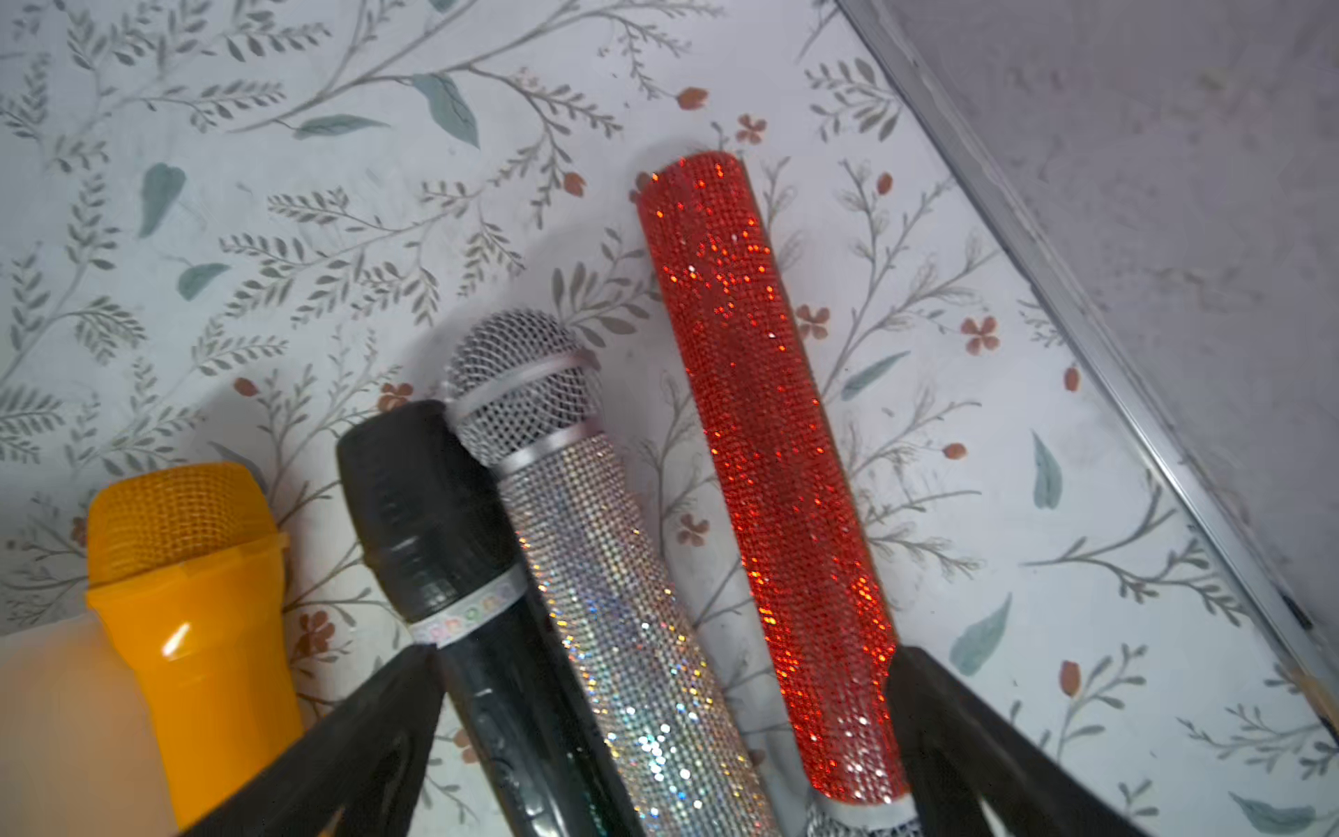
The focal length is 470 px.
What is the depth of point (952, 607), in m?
0.172
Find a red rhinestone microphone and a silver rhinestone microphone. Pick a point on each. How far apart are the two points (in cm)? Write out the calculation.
Red rhinestone microphone: at (764, 423), depth ≈ 14.7 cm
Silver rhinestone microphone: at (523, 388), depth ≈ 14.0 cm
Difference in the image plane ≈ 7.4 cm
Depth difference = 14.7 − 14.0 = 0.7 cm
Total distance = √(difference in the image plane² + depth difference²) = √(7.4² + 0.7²) = 7.4 cm
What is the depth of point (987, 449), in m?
0.174
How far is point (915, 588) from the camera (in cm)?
17.4
